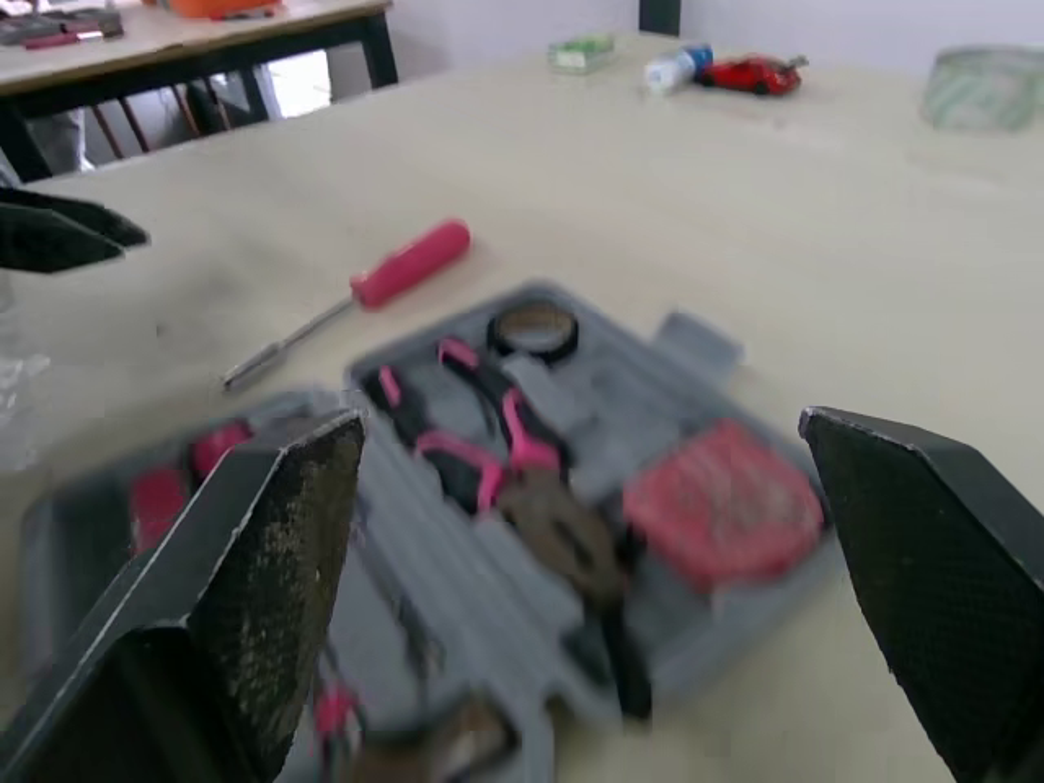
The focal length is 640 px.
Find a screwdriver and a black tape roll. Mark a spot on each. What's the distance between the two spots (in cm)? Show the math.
Screwdriver: at (444, 245), depth ≈ 37.6 cm
Black tape roll: at (539, 327), depth ≈ 30.1 cm
Offset in the image plane ≈ 7.8 cm
Depth offset = 37.6 - 30.1 = 7.5 cm
Distance = √(offset in the image plane² + depth offset²) = √(7.8² + 7.5²) = 10.8 cm
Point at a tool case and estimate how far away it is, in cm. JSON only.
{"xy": [516, 637], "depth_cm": 18.5}
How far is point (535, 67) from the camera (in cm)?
76.2
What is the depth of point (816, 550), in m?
0.20
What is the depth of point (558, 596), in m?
0.19
